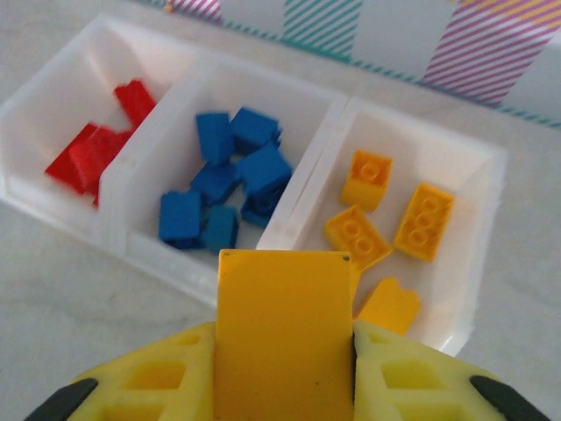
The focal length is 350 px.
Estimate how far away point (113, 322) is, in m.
0.270
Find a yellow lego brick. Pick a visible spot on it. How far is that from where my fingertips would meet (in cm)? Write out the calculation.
Where the fingertips would meet: pixel (281, 341), depth ≈ 9.3 cm
Yellow lego brick: pixel (283, 353), depth ≈ 7.7 cm
Forward = object depth − fingertip depth = 7.7 − 9.3 = -1.6 cm
Right of the fingertips ≈ 0.0 cm
Down from the fingertips ≈ -0.3 cm
Distance = √(forward² + right² + down²) = √((-1.6)² + 0.0² + (-0.3)²) = 1.6 cm
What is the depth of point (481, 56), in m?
0.346
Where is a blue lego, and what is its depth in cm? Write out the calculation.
Location: (180, 208)
Edges: (159, 220), (201, 220)
Size in pixels = 201 − 159 = 42 px
Actual size ≈ 3.2 cm
Distance = focal length × actual size / size in pixels = 350 × 3.2 / 42 = 26.7 cm
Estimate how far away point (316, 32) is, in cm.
40.2
